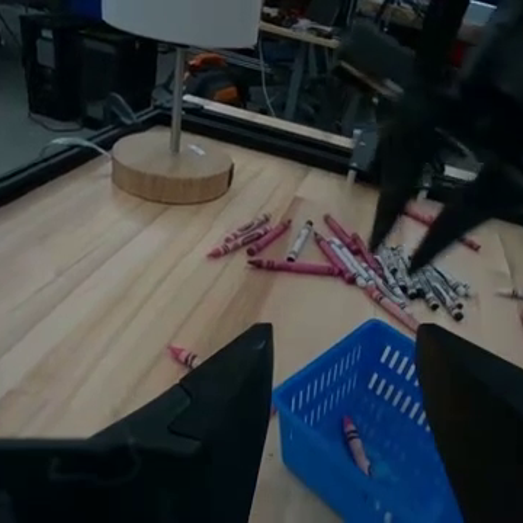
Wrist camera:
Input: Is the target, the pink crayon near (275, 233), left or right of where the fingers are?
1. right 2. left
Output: 2. left
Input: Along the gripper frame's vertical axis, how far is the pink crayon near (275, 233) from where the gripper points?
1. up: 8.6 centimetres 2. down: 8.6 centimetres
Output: 2. down: 8.6 centimetres
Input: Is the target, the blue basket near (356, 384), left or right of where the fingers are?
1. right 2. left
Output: 1. right
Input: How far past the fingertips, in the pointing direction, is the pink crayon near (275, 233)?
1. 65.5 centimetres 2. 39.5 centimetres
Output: 2. 39.5 centimetres
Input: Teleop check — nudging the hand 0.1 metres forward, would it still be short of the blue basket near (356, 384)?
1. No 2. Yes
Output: 2. Yes
